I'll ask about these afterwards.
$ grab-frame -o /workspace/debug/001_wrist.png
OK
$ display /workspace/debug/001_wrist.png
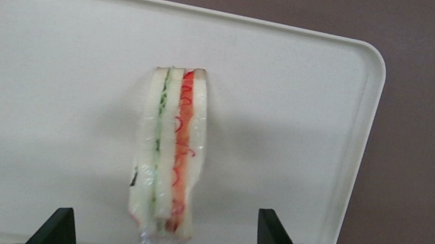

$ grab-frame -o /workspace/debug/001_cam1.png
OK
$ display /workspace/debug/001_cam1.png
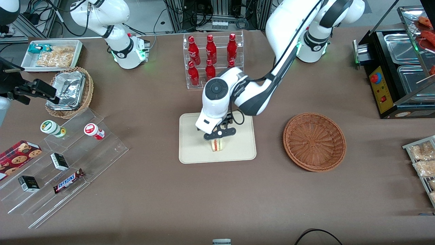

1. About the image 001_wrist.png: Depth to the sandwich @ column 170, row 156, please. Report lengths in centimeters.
22.9 cm.
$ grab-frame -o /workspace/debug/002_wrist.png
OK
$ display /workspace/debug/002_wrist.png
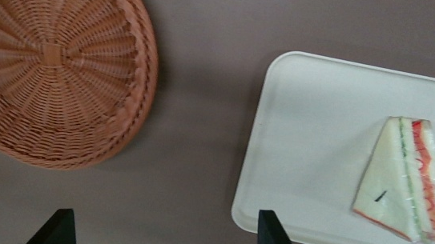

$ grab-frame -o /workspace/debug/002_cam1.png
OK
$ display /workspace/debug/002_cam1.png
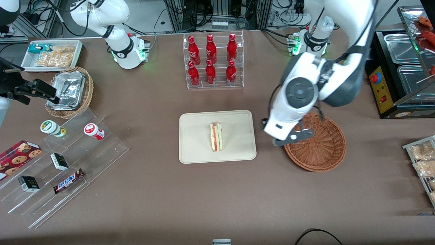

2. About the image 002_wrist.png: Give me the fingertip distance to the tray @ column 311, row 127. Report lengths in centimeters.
29.6 cm.
